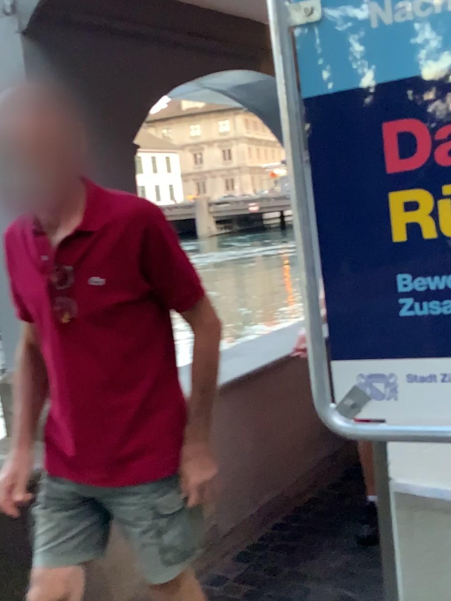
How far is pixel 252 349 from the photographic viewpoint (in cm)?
352

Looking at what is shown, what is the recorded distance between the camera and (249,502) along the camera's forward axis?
3172mm

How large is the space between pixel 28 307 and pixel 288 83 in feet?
3.42

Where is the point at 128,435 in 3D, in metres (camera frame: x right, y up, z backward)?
(-0.22, -0.31, -1.71)

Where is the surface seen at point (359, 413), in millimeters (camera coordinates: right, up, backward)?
(200, -169, -1117)

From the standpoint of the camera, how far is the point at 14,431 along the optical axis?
76.6 inches

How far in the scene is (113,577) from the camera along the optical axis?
258 cm

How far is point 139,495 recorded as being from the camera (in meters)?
1.75

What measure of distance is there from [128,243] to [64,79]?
1.04m

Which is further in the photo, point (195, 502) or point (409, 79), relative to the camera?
point (195, 502)

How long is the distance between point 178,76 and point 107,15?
0.49 metres

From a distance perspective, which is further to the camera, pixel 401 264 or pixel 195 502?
pixel 195 502

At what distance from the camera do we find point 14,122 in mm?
1595

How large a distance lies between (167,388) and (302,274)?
0.69m

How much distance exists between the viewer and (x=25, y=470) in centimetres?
181

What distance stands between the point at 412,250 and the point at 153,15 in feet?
6.59

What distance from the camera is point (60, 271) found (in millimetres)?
1715

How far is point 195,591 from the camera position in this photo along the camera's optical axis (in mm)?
1860

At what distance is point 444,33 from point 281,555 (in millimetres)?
2428

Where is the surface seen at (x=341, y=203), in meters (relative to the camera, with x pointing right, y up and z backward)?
(0.17, 0.14, -1.10)
